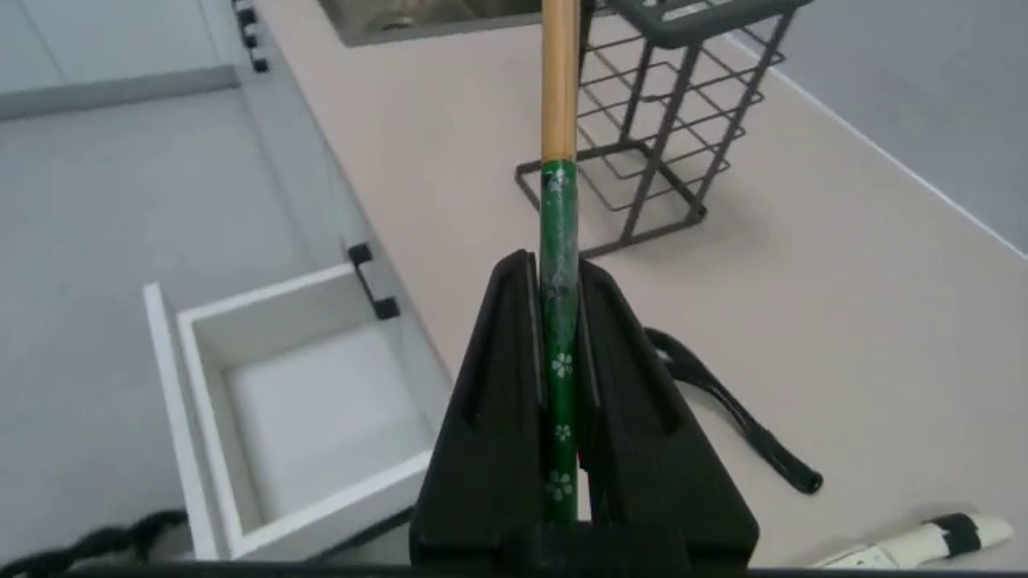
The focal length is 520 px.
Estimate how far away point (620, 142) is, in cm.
53.9
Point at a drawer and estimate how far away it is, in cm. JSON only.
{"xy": [305, 384], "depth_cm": 77.8}
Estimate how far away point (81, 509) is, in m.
0.971
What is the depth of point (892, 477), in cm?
39.2
